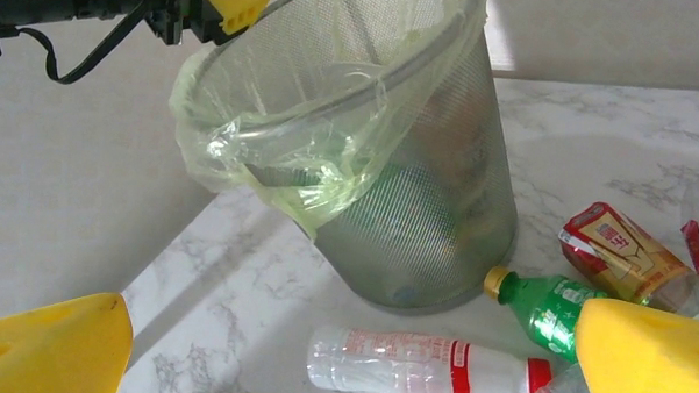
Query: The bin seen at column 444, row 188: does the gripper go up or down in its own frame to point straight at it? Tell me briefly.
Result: Move the gripper down.
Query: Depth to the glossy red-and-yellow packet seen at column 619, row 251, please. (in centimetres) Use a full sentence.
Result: Relative to the camera, the glossy red-and-yellow packet seen at column 619, row 251 sits at a depth of 37 centimeters.
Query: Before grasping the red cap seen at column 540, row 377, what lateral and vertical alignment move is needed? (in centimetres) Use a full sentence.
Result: In the plane at right angles to the fingers, the tool must move to align with the red cap seen at column 540, row 377 by 15 centimeters to the right and 24 centimeters down.
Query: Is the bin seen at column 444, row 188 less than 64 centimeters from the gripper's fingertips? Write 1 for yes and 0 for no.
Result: 1
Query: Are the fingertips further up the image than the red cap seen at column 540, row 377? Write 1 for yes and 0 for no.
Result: 1.
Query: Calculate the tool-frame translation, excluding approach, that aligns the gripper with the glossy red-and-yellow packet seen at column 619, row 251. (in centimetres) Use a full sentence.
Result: The gripper should go 22 centimeters to the right and 16 centimeters down.
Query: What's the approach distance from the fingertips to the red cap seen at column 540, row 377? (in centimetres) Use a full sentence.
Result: Only counting the approach direction, the red cap seen at column 540, row 377 is forward of the fingertip plane by 18 centimeters.
